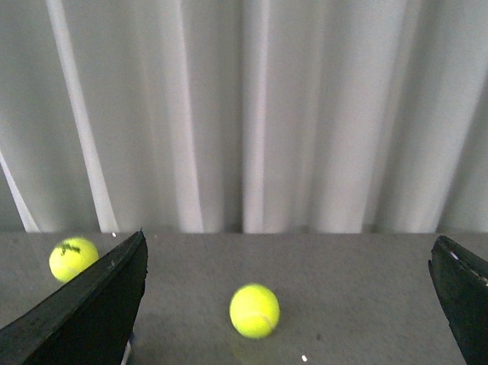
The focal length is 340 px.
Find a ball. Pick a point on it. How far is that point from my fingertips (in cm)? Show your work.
Where the fingertips would meet: pixel (282, 243), depth ≈ 10.0 cm
Ball: pixel (254, 308), depth ≈ 43.8 cm
Forward = object depth − fingertip depth = 43.8 − 10.0 = 33.8 cm
Right of the fingertips ≈ -1.0 cm
Down from the fingertips ≈ 16.0 cm
Straight-line distance = √(forward² + right² + down²) = √(33.8² + (-1.0)² + 16.0²) = 37.4 cm
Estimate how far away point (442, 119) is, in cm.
58.0
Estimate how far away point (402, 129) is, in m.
0.62
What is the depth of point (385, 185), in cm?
68.6
